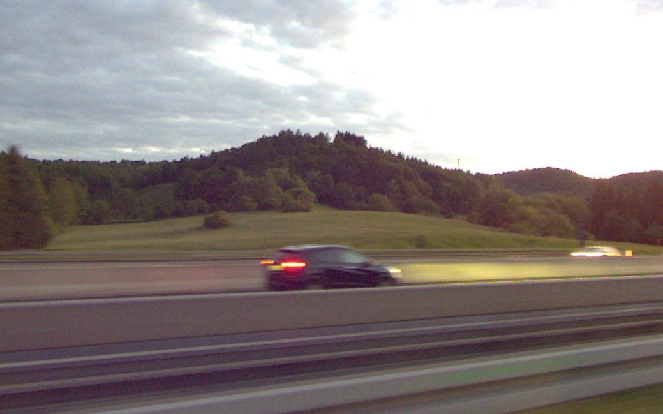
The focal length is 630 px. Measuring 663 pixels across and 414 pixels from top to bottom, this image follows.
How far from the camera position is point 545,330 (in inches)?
363

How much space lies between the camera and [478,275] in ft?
89.6

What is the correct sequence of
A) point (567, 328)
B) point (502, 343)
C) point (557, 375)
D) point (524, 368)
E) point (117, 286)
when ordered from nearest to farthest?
point (524, 368) → point (557, 375) → point (502, 343) → point (567, 328) → point (117, 286)

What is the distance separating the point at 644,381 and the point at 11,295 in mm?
15842

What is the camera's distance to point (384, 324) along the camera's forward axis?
3.55m

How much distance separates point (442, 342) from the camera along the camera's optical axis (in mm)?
7896

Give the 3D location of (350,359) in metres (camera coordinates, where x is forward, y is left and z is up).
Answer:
(6.81, -0.19, -1.59)

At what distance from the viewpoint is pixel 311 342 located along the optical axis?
3.41m

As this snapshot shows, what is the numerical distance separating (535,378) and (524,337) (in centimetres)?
437

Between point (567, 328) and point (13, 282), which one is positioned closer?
point (567, 328)

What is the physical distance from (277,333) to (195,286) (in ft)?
56.2

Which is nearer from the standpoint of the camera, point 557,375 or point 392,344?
point 557,375

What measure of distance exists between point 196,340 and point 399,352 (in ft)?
14.4

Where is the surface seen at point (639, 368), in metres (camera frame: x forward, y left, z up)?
(4.77, -2.19, -1.12)

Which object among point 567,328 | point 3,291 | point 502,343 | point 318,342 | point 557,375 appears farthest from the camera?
point 3,291

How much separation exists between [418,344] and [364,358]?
0.86 metres

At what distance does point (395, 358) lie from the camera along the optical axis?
6975mm

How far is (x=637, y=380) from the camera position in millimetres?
4595

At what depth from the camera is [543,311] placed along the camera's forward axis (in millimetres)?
4401

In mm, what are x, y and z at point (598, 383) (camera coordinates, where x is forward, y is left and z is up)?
(4339, -1744, -1126)

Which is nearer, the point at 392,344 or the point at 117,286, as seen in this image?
the point at 392,344

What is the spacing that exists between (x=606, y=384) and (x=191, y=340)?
9.79 feet

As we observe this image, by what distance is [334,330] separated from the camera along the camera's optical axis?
11.2 ft
